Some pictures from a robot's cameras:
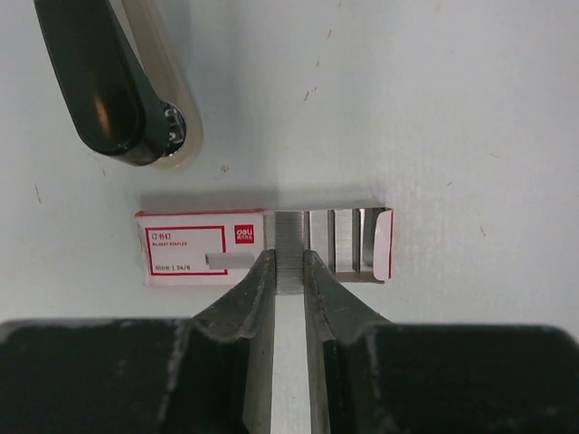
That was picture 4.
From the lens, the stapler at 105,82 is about 4.9 in away.
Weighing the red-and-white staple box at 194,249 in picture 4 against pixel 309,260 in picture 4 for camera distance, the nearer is pixel 309,260 in picture 4.
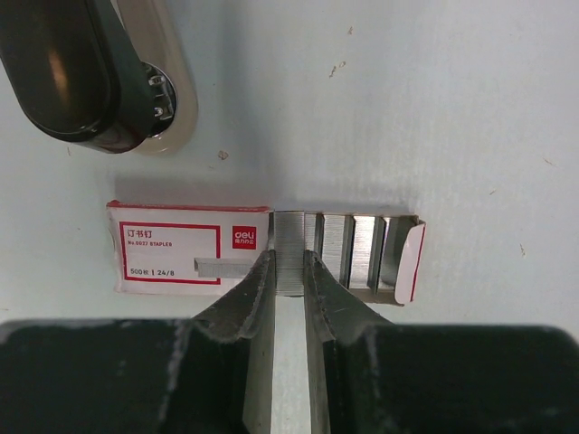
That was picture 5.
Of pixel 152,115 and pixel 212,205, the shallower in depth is pixel 152,115.
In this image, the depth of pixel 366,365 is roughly 1.5 in.
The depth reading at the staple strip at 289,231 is 6.0 in.
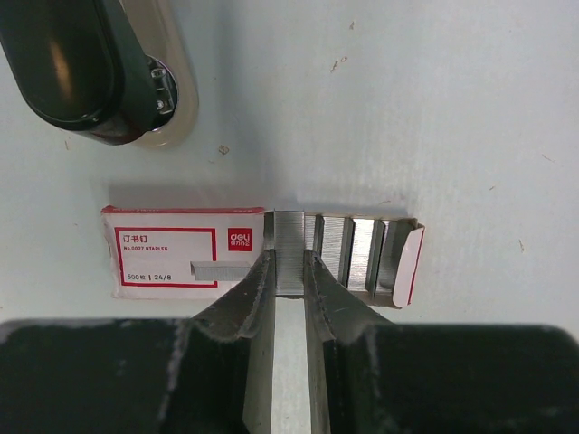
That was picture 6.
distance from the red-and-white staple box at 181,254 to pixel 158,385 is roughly 4.7 in
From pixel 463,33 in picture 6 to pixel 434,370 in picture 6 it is 5.7 in.
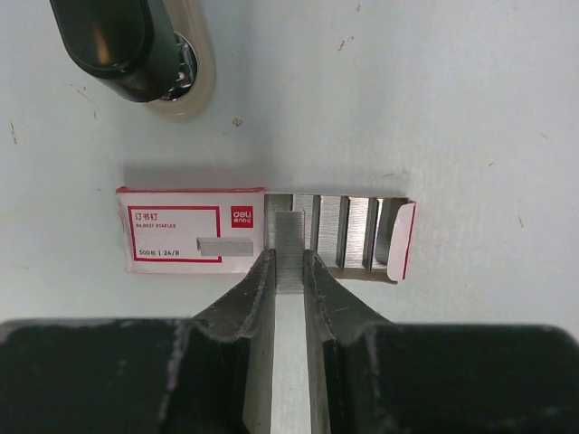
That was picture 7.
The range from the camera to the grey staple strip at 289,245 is 6.1 in.
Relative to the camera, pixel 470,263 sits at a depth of 6.7 in.
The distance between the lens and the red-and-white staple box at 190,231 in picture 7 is 6.3 in.
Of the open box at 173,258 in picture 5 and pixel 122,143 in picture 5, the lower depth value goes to pixel 122,143 in picture 5.
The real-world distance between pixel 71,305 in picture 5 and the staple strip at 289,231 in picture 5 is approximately 4.4 in.
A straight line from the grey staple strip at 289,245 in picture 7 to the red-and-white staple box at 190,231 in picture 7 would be 1.8 in long.
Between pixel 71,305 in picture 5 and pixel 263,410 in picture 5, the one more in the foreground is pixel 263,410 in picture 5.
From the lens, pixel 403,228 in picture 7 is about 6.2 in away.
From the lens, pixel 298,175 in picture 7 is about 6.4 in away.
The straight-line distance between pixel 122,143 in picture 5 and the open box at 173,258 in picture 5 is 2.6 in.
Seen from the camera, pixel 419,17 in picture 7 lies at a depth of 5.9 in.
